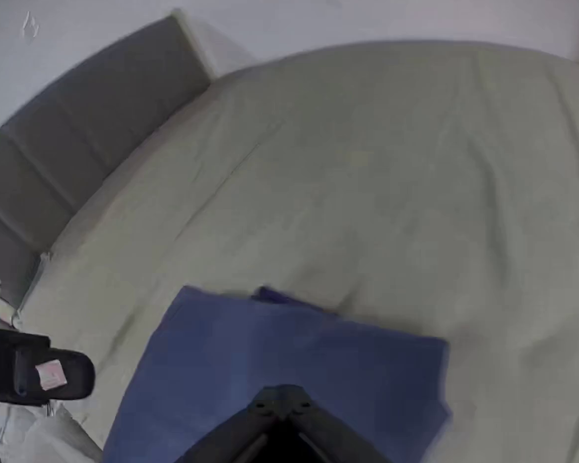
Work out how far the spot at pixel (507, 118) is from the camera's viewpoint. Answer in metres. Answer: 0.337 m
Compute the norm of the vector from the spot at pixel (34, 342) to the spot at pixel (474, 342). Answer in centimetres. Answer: 31.6 cm
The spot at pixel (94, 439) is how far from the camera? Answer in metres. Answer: 0.191 m
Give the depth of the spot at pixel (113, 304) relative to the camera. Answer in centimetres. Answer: 32.1 cm
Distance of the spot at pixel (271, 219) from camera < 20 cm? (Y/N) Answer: N
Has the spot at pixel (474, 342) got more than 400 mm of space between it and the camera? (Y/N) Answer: N
